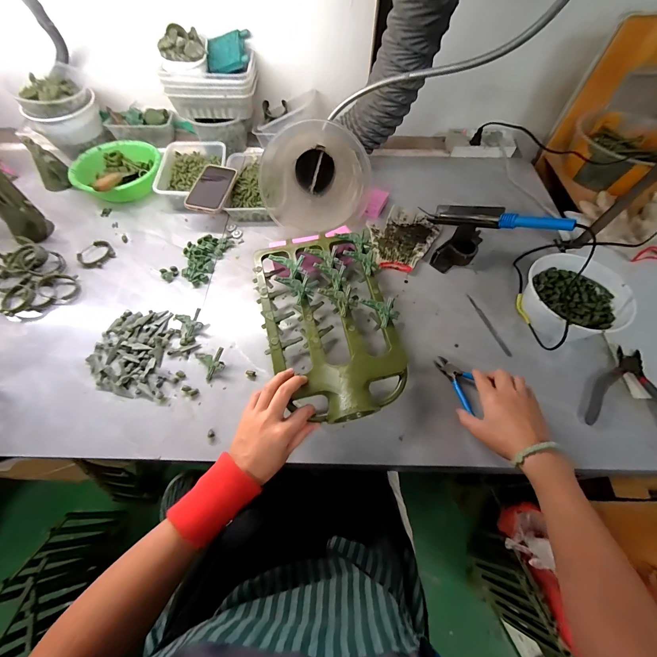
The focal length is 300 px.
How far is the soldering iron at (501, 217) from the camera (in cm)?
55.7
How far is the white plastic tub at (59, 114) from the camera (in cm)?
76.2
